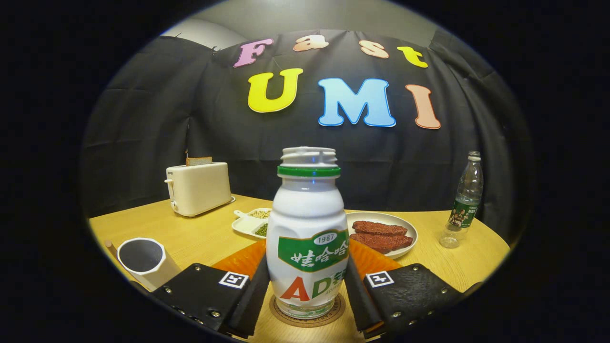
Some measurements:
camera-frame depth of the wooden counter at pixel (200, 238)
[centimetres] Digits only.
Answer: 27.4
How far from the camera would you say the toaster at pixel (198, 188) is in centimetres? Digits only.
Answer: 41.3
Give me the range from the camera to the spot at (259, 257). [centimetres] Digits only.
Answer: 9.9
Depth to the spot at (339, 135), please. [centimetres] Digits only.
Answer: 65.1
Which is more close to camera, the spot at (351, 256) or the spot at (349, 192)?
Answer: spot at (351, 256)
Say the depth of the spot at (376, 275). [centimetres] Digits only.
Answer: 6.7
